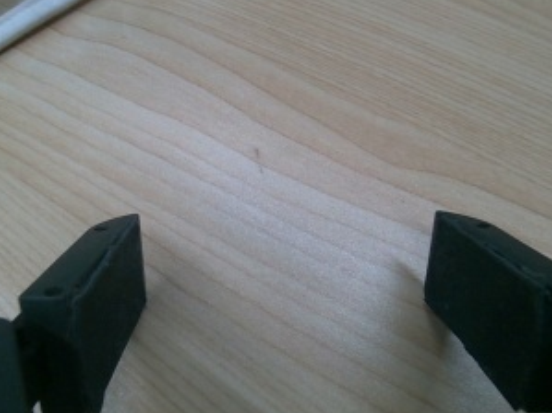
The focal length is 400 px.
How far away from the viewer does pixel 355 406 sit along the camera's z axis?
92mm

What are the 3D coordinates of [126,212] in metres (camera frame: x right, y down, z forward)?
(-0.043, 0.002, 0.113)

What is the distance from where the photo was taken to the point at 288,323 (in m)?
0.10

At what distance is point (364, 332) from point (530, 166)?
0.08 m

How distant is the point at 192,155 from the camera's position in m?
0.12

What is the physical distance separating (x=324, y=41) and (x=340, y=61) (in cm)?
1.2

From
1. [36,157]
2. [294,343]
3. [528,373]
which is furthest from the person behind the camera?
[36,157]

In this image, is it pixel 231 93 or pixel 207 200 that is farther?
pixel 231 93

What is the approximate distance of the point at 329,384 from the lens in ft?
0.31

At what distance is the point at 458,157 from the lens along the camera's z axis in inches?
5.07

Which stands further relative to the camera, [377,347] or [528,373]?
[377,347]

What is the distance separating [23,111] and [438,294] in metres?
0.14

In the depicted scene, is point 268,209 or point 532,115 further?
point 532,115

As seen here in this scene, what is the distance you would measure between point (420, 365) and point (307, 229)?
4.4 cm

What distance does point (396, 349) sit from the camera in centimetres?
9.9

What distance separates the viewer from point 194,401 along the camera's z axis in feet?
0.30

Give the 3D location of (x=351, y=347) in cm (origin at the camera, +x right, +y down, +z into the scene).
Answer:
(1.8, 3.4, 9.9)

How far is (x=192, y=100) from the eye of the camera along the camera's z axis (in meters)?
0.14

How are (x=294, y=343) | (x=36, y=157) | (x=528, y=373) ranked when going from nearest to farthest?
1. (x=528, y=373)
2. (x=294, y=343)
3. (x=36, y=157)

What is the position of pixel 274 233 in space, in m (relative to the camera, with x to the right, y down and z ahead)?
(-0.001, 0.007, 0.112)

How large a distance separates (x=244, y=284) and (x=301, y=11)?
115 mm

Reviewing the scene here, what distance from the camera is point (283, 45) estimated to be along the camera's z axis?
15.1cm

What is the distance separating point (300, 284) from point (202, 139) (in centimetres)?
5.6
